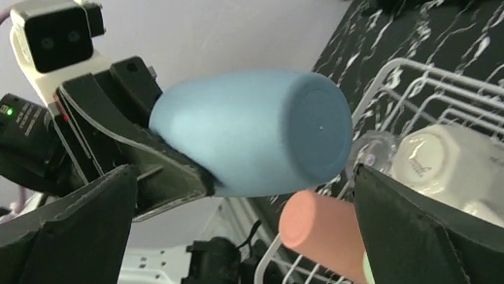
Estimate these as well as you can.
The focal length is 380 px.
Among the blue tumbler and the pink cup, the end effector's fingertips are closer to the blue tumbler.
